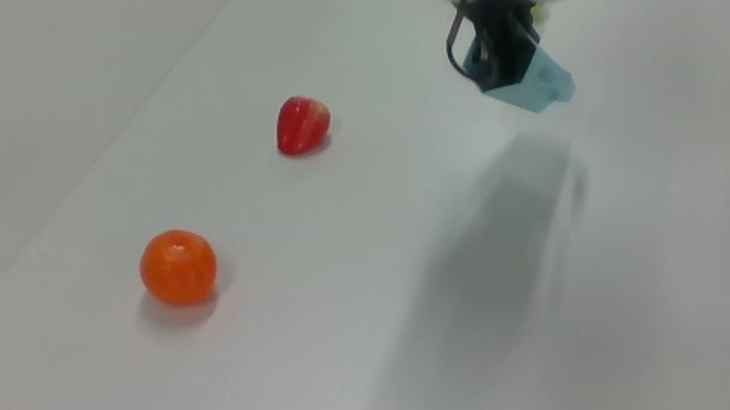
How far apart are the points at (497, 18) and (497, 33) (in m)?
0.030
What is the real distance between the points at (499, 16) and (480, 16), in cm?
1.9
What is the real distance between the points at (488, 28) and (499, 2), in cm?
4.2
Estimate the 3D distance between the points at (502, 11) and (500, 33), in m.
0.045
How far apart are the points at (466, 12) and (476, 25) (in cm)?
2.4
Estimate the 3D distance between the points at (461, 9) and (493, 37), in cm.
5.2
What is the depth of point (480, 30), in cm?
106.7
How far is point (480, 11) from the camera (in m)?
1.024
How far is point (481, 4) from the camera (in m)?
1.014
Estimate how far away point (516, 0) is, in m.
1.030
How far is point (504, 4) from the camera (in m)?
1.022
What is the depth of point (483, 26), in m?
1.053
